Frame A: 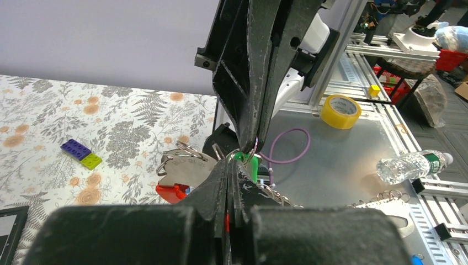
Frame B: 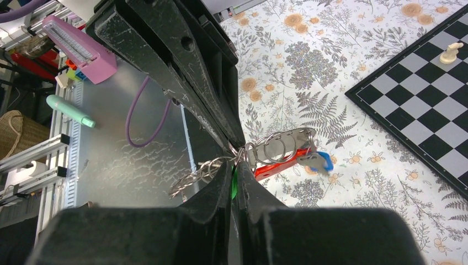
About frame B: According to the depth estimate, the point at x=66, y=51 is 68.3 cm from the camera.
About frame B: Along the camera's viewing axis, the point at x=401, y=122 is 43.1 cm out.
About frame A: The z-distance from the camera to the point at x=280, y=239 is 3.1 cm.
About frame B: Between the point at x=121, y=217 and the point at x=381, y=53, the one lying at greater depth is the point at x=381, y=53.
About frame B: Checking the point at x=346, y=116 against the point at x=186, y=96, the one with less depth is the point at x=186, y=96.
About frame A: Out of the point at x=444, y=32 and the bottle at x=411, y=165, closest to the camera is the bottle at x=411, y=165.
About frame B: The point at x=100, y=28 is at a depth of 14.5 cm.
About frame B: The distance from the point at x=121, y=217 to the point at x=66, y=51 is 84.4 cm.
